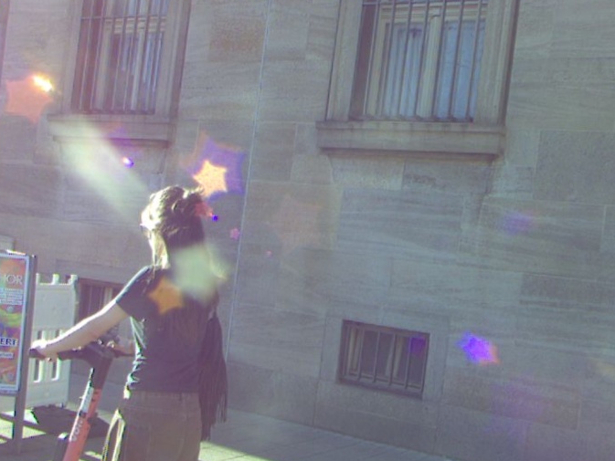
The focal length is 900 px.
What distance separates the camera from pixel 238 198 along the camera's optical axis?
8.44 metres

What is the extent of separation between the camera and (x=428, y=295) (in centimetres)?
737

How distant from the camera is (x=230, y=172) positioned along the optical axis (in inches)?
335

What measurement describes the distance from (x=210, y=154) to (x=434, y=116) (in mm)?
2296

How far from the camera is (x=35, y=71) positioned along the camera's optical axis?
33.0ft

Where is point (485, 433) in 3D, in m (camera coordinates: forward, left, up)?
(6.98, -1.39, -1.53)

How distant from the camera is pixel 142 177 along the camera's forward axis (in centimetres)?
909

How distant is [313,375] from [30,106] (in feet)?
15.0

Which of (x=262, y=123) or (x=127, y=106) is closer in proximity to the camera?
(x=262, y=123)

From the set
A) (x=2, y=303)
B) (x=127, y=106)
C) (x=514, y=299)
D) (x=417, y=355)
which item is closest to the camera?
(x=2, y=303)

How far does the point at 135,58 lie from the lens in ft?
31.1

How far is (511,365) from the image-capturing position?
6.96m

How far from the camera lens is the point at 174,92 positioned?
893 cm

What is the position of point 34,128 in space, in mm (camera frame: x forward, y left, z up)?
(9968, 3009, 1070)

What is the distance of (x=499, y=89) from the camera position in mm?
7240

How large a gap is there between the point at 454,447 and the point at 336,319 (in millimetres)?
1469

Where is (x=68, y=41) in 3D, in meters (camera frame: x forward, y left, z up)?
(9.72, 2.56, 1.94)

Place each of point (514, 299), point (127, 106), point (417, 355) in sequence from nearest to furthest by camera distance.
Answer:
point (514, 299) < point (417, 355) < point (127, 106)

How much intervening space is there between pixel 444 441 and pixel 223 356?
4.35m

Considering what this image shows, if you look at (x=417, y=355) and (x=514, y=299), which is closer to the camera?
(x=514, y=299)

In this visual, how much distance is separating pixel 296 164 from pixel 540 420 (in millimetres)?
3038

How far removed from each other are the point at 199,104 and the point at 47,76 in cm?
218

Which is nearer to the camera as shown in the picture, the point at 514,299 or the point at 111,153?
the point at 514,299
